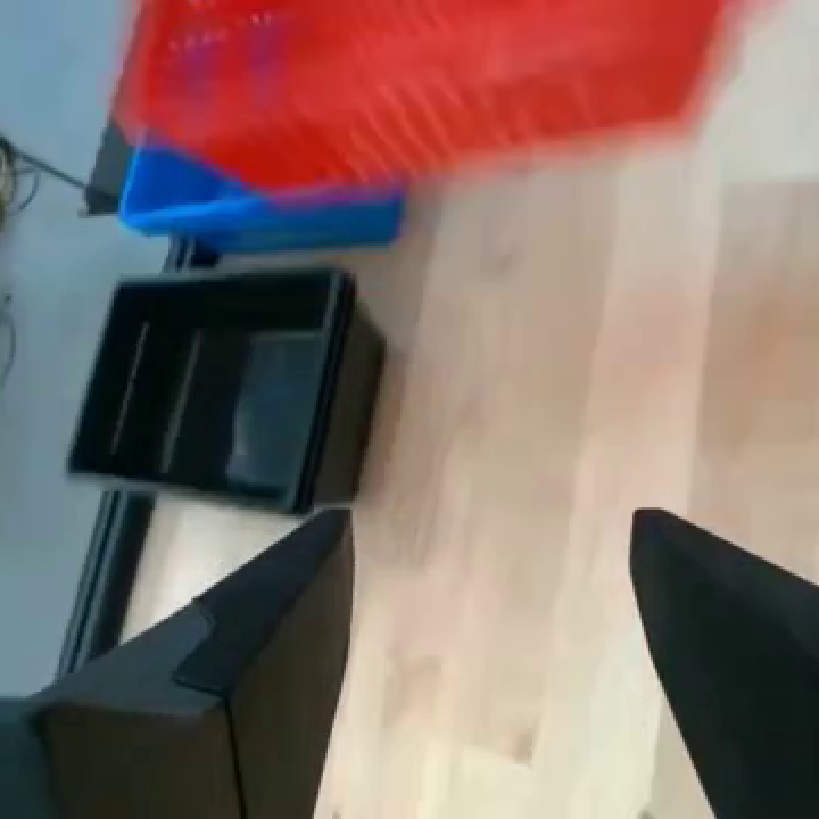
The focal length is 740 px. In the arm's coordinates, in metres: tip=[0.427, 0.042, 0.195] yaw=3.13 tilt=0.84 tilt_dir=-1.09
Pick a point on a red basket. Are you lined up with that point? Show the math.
Red basket: at (315, 92)
Spot straight below the gripper: (708, 636)
Gap right in the image ≈ -0.044 m
Gap up in the image ≈ 0.110 m
Image right, in the arm's axes = (cos(yaw), sin(yaw)) = (cos(3.13), sin(3.13)) = (-1.000, 0.012)
Image up, in the arm's axes = (-sin(yaw), cos(yaw)) = (-0.012, -1.000)
Move = gap right * image right + gap up * image up = -0.044 * (-1.000, 0.012) + 0.110 * (-0.012, -1.000) = (0.043, -0.111) m
Goal = tip + move = (0.427, 0.042) + (0.043, -0.111) = (0.470, -0.069) m
Length of the move = sqrt(0.043^2 + (-0.111)^2) = 0.119 m
Lined up (within 0.02 m)? 0.119 >= 0.02, so no
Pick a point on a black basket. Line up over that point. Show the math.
Black basket: at (237, 365)
Spot straight below the gripper: (708, 636)
Gap right in the image ≈ -0.234 m
Gap up in the image ≈ 0.155 m
Image right, in the arm's axes = (cos(yaw), sin(yaw)) = (cos(3.13), sin(3.13)) = (-1.000, 0.012)
Image up, in the arm's axes = (-sin(yaw), cos(yaw)) = (-0.012, -1.000)
Move = gap right * image right + gap up * image up = -0.234 * (-1.000, 0.012) + 0.155 * (-0.012, -1.000) = (0.232, -0.158) m
Goal = tip + move = (0.427, 0.042) + (0.232, -0.158) = (0.659, -0.116) m
Length of the move = sqrt(0.232^2 + (-0.158)^2) = 0.281 m
Already lined up (within 0.02 m)? 0.281 >= 0.02, so no
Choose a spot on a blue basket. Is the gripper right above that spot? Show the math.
Blue basket: at (237, 230)
Spot straight below the gripper: (708, 636)
Gap right in the image ≈ -0.200 m
Gap up in the image ≈ 0.208 m
Image right, in the arm's axes = (cos(yaw), sin(yaw)) = (cos(3.13), sin(3.13)) = (-1.000, 0.012)
Image up, in the arm's axes = (-sin(yaw), cos(yaw)) = (-0.012, -1.000)
Move = gap right * image right + gap up * image up = -0.200 * (-1.000, 0.012) + 0.208 * (-0.012, -1.000) = (0.198, -0.210) m
Goal = tip + move = (0.427, 0.042) + (0.198, -0.210) = (0.625, -0.168) m
Length of the move = sqrt(0.198^2 + (-0.210)^2) = 0.289 m
Lined up (within 0.02 m)? 0.289 >= 0.02, so no
